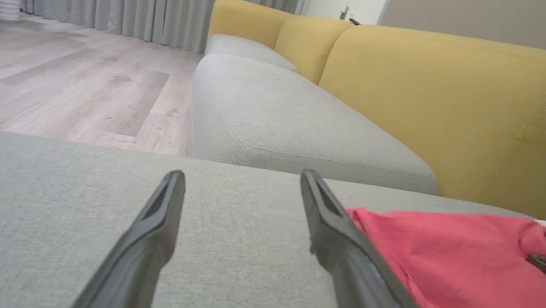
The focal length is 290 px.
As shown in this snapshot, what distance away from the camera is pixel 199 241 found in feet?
0.78

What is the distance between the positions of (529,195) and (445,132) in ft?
0.75

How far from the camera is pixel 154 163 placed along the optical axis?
1.128 ft

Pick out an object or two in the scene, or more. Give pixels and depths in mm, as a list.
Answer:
- yellow backrest [454, 95]: 827 mm

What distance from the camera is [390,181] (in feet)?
2.25

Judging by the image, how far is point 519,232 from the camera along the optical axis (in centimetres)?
28.9

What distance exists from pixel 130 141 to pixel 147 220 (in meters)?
1.14

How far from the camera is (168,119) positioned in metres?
1.40

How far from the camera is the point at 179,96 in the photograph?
5.772 ft

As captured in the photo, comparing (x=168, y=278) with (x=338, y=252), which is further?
(x=168, y=278)

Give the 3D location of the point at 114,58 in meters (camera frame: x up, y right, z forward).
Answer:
(0.743, -1.229, 2.125)

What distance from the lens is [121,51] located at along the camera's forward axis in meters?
2.40

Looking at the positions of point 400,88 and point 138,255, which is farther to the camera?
point 400,88

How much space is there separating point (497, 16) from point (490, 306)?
1231 mm

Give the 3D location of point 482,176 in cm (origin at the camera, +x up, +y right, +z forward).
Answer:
(-5.2, 48.7, 72.2)

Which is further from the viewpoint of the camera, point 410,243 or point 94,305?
point 410,243

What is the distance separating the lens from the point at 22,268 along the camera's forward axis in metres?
0.17

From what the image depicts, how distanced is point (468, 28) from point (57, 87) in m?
1.85
